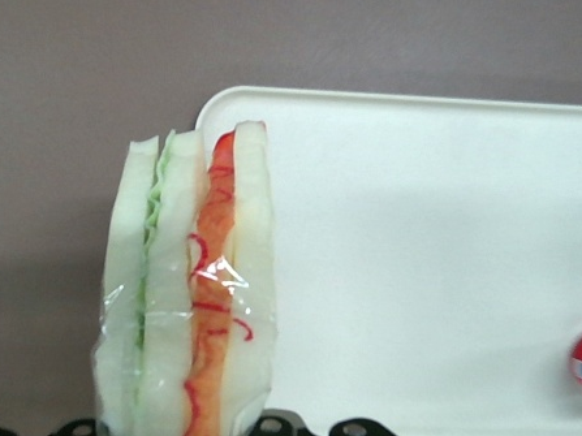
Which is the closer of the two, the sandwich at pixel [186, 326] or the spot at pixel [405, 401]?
the sandwich at pixel [186, 326]

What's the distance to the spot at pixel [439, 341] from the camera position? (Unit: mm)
392 millimeters

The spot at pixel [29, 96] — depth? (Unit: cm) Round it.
34 centimeters

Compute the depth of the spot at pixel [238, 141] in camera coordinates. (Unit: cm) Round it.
18 centimeters

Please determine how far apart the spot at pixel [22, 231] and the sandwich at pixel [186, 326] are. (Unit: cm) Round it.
29 centimeters

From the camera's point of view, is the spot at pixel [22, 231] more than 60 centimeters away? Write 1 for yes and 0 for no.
0

